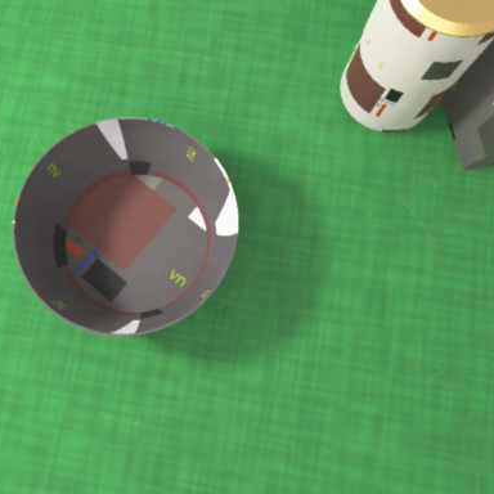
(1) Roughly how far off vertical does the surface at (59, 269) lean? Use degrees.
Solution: 23 deg.
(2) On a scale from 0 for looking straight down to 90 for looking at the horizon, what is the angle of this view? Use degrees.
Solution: 13 deg.
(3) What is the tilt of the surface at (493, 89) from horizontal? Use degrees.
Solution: 90 deg.
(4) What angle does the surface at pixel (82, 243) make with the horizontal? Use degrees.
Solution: 0 deg.
